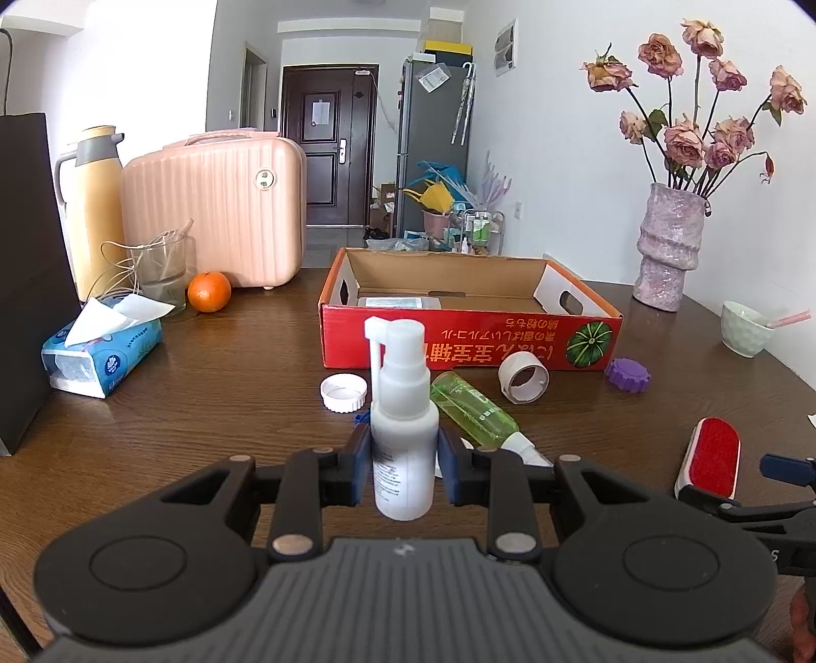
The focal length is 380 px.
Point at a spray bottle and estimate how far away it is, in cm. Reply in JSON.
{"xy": [402, 423], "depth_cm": 12.9}
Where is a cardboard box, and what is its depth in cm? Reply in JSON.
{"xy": [469, 326], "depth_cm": 36.9}
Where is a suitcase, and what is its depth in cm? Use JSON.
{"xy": [220, 214], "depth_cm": 49.3}
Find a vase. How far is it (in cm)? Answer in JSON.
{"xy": [666, 245], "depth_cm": 57.5}
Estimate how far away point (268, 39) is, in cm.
299.0
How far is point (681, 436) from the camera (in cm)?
30.4
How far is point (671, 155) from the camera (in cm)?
42.5
